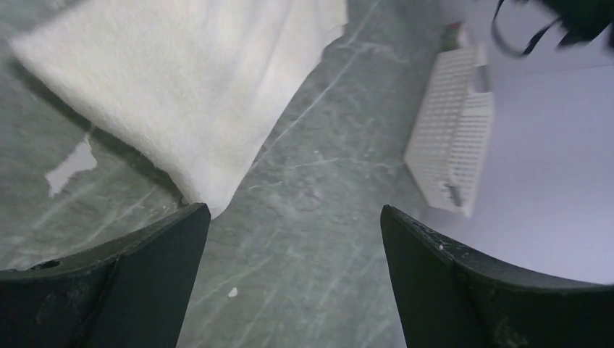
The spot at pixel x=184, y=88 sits 0.224 metres from the camera.
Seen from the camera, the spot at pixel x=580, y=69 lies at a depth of 0.661 metres.
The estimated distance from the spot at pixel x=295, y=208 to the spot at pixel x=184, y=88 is 0.184 metres.
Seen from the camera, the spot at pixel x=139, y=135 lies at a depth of 0.200 metres.
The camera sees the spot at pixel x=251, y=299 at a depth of 0.320 metres.
